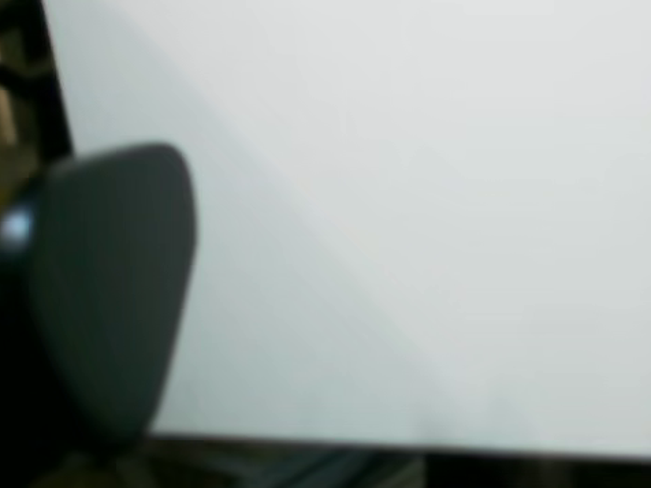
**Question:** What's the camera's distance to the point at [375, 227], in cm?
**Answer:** ~24.4cm.

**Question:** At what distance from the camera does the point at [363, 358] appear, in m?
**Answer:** ~0.254m.

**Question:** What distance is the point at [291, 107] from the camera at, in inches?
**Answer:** ~10.3in.

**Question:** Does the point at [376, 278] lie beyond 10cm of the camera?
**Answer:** Yes.

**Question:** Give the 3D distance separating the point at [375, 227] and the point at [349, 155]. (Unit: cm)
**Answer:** ~2.5cm.

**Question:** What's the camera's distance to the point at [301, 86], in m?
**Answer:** ~0.257m.

